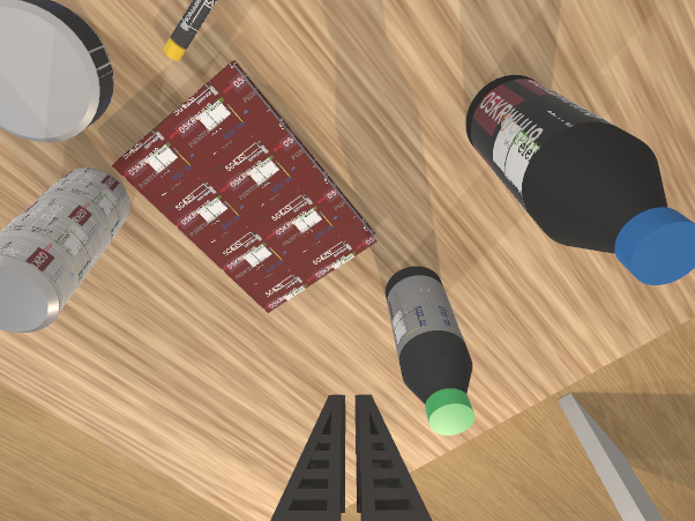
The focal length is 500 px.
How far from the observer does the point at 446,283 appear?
0.445 m

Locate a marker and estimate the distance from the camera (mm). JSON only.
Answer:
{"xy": [193, 19], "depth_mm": 313}

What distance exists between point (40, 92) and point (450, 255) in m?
0.322

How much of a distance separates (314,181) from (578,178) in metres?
0.194

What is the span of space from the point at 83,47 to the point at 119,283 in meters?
0.198

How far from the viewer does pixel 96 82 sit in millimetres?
310

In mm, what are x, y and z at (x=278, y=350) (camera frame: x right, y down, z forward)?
(-66, 86, 475)

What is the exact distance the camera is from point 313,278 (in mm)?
417

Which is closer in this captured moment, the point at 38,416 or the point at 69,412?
the point at 69,412

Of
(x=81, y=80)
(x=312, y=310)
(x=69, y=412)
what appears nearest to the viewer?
(x=81, y=80)

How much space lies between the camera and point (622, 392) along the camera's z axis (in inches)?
56.96

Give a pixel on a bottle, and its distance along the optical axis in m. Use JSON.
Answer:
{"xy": [582, 178], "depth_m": 0.230}

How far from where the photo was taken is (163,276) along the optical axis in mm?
425

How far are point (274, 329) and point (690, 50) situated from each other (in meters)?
0.393

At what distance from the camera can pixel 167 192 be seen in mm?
369

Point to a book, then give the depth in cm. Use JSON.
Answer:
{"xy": [246, 191], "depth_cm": 37.2}

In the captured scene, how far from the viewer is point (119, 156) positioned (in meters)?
0.368

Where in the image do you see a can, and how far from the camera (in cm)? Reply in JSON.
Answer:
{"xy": [47, 251], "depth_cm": 28.0}

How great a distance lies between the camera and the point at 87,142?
36.2 centimetres

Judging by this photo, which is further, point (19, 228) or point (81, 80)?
point (81, 80)

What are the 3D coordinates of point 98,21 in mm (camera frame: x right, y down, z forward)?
(-161, -155, 321)
